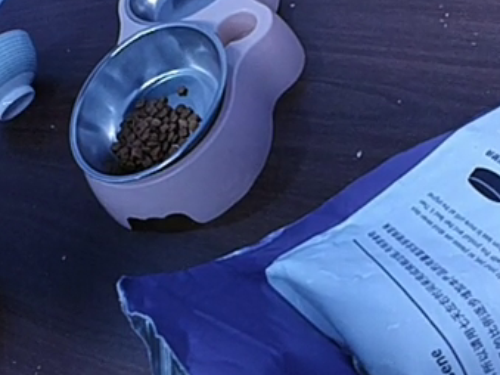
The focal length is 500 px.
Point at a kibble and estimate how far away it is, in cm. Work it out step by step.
Position in the image: (157, 127)
Opposite edges: (118, 169), (175, 107)
Apparent span = sqrt((175 - 118)^2 + (169 - 107)^2) = 84 px
Real span: about 6.6 cm
Distance from the camera = focal length * real span / apparent span = 500 * 6.6 / 84 = 39.3 cm
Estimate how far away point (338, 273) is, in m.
0.12
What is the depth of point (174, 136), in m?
0.37
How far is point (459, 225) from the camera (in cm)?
13.3
